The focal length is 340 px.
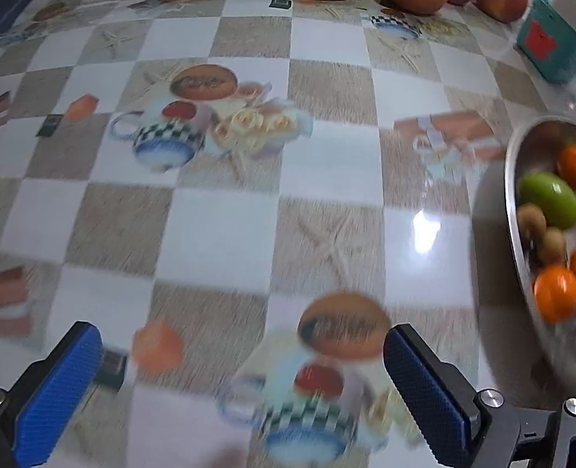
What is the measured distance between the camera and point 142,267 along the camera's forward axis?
0.190 meters

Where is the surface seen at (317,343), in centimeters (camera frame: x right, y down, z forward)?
(1.7, 5.9, 18.1)

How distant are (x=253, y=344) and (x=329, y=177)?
113 millimetres

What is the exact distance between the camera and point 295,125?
0.232 m

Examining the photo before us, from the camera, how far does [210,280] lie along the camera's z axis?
0.623 feet

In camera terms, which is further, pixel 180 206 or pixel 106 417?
pixel 180 206

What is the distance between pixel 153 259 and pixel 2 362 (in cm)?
13.3

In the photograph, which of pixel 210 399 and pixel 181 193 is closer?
pixel 210 399

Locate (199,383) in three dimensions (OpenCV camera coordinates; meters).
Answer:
(-0.046, 0.081, 0.168)

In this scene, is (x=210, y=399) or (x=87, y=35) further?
(x=87, y=35)

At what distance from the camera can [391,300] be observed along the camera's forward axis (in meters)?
0.192

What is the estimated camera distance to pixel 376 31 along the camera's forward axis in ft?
0.905

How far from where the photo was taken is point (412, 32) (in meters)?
0.281

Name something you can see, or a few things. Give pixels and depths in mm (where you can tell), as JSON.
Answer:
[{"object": "teal box", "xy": [556, 40]}, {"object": "checkered tablecloth", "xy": [212, 221], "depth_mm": 203}]

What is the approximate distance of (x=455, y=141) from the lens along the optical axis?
9.27 inches

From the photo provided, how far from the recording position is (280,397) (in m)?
0.168

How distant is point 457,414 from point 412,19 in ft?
1.178

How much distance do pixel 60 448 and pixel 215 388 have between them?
110mm
